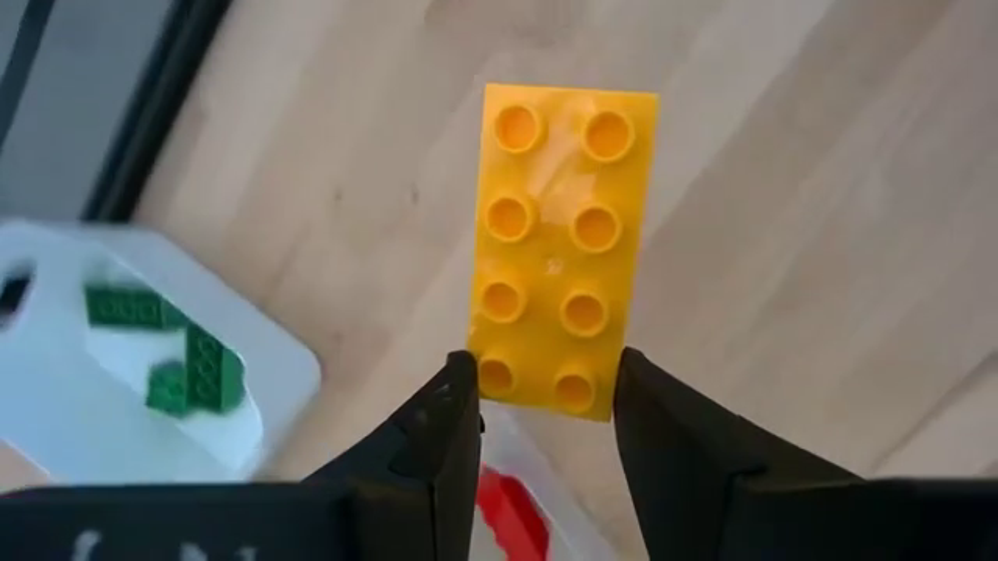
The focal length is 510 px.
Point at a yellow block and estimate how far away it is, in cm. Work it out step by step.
Location: (566, 137)
Opposite edges: (542, 405), (572, 90)
Size in the image = sqrt((572 - 542)^2 + (405 - 90)^2) = 316 px
True size ≈ 6.0 cm
Distance = focal length * true size / size in the image = 510 * 6.0 / 316 = 9.7 cm
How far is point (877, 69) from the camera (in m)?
0.272
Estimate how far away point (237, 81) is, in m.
0.341
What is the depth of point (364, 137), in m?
0.332
